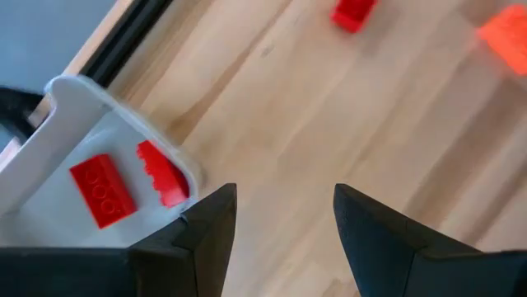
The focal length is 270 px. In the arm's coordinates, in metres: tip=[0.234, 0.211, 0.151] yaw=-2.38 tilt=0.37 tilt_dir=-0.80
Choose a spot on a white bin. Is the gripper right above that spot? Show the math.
White bin: at (78, 124)
Where the gripper would land: (276, 172)
Gap right in the picture ≈ -0.185 m
Gap up in the picture ≈ 0.047 m
Picture right, in the arm's axes = (cos(yaw), sin(yaw)) = (cos(-2.38), sin(-2.38)) = (-0.724, -0.690)
Picture up, in the arm's axes = (-sin(yaw), cos(yaw)) = (0.690, -0.724)
Move = gap right × picture right + gap up × picture up = -0.185 × (-0.724, -0.690) + 0.047 × (0.690, -0.724) = (0.166, 0.094) m
Goal = tip + move = (0.234, 0.211) + (0.166, 0.094) = (0.400, 0.305) m
Length of the move = √(0.166² + 0.094²) = 0.191 m
Lined up (within 0.02 m)? 0.191 ≥ 0.02, so no
